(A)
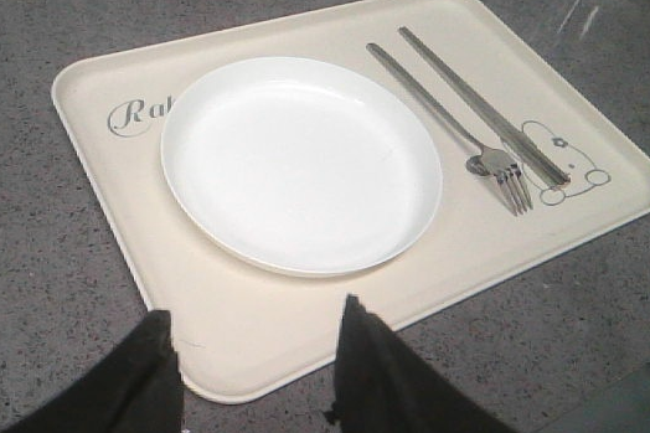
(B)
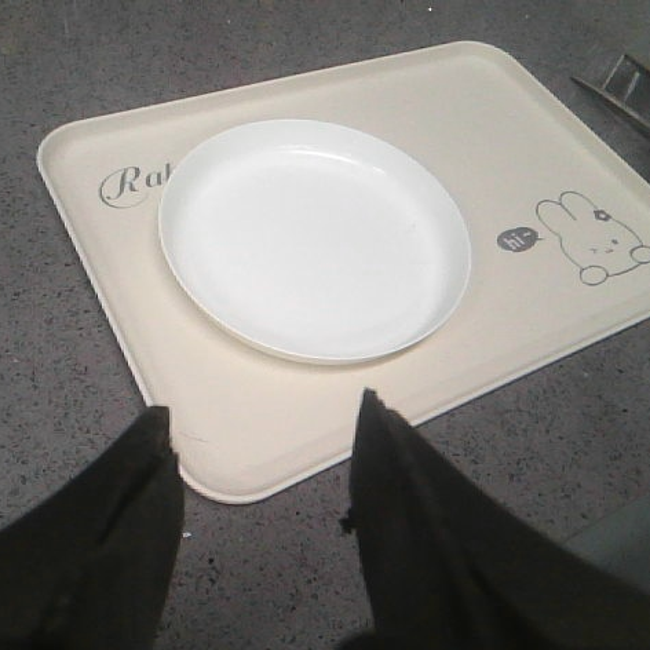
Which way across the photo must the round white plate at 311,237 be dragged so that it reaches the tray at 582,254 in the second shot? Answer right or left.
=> right
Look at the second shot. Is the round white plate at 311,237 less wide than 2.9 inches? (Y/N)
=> N
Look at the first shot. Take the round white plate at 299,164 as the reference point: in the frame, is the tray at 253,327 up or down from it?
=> down
